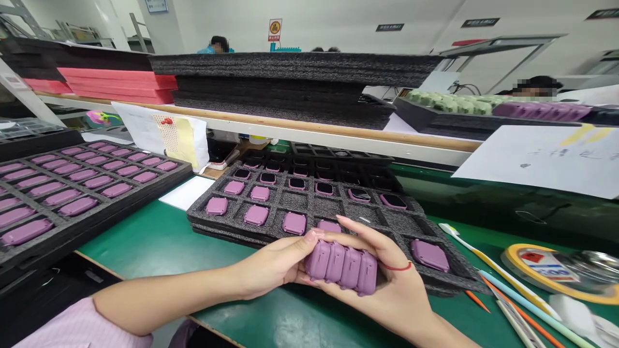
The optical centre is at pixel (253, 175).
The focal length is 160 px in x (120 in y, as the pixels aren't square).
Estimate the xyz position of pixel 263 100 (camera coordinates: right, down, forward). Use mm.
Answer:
(19, -184, 285)

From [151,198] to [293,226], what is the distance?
341 millimetres

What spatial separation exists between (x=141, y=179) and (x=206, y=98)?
29.3 cm

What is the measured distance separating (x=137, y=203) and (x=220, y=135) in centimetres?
46.5

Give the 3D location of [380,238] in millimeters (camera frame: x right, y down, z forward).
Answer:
(119, 77, 144)

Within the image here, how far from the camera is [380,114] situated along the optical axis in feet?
0.77

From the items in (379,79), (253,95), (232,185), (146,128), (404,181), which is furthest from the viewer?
(404,181)

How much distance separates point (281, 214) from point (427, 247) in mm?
230

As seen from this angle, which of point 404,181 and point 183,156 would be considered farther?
point 404,181

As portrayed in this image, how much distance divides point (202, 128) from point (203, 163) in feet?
0.43

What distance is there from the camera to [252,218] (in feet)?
0.90

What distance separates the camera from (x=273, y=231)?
0.25 m

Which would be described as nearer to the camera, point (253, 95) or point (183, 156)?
point (253, 95)

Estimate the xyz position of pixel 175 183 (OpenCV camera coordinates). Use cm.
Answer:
(-21.7, 2.6, 43.7)

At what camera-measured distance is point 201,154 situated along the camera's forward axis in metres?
0.42

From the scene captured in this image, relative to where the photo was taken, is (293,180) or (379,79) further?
(293,180)

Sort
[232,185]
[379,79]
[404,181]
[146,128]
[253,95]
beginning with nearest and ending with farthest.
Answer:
[379,79] < [253,95] < [232,185] < [146,128] < [404,181]

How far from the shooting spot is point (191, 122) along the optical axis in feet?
1.18

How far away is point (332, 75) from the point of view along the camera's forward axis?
0.20m

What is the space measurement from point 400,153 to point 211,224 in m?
0.36

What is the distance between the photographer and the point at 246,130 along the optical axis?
327mm

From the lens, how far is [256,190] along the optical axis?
344 mm

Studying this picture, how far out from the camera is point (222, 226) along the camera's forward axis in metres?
0.27
